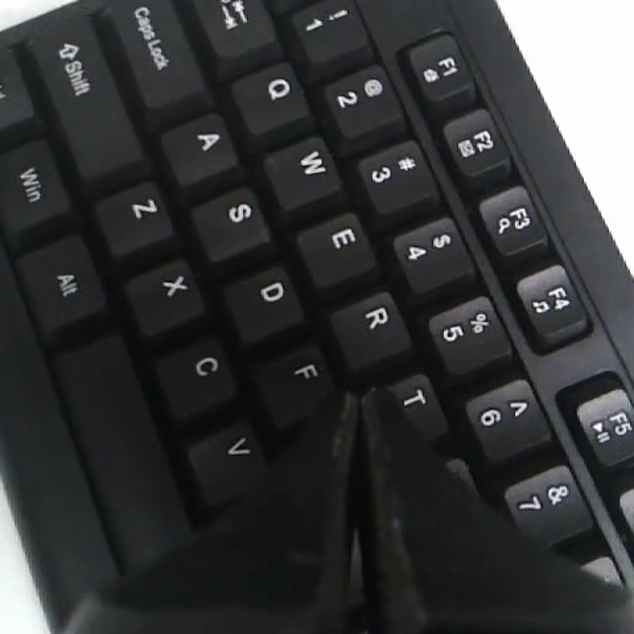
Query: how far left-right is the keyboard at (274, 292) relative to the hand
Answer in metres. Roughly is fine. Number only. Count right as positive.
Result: -0.02
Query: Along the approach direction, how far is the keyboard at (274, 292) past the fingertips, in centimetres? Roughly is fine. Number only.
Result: 3
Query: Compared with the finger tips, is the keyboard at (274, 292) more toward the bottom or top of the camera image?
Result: top
